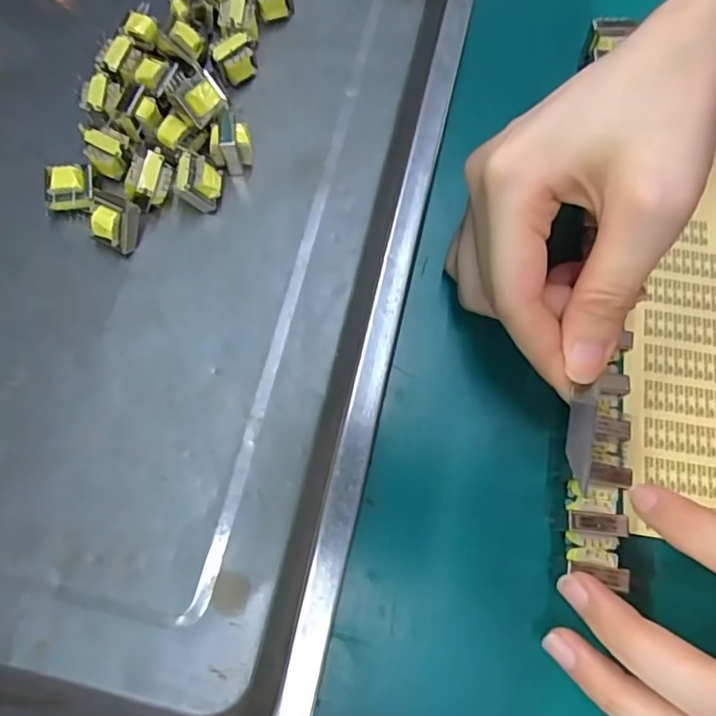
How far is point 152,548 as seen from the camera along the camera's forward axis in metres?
0.203

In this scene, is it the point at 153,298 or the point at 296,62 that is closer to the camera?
the point at 153,298

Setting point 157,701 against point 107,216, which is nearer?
point 157,701

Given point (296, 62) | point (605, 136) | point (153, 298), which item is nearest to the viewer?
point (605, 136)

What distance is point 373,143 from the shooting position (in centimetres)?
25.5

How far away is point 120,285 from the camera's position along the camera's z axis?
23.4cm

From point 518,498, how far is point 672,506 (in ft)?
0.184

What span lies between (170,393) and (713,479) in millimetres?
212

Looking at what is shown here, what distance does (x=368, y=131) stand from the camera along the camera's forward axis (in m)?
0.257

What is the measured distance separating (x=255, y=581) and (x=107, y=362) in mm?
103

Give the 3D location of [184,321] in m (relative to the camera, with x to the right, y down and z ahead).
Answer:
(-0.071, -0.015, 0.230)

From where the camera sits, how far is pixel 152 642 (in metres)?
0.192

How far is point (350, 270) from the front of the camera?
235 millimetres

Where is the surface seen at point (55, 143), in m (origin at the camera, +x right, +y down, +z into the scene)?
(-0.135, -0.096, 0.252)

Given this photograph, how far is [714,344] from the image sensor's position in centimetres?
23.3

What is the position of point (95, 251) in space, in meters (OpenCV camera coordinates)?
(-0.110, -0.045, 0.237)

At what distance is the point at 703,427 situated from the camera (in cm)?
22.2

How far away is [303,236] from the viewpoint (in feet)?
0.795

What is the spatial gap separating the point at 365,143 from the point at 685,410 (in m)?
0.175

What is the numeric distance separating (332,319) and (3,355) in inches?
5.20

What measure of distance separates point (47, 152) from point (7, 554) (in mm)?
170

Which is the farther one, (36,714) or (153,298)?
(153,298)

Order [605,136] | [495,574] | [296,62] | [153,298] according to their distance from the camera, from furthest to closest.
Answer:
1. [296,62]
2. [153,298]
3. [495,574]
4. [605,136]
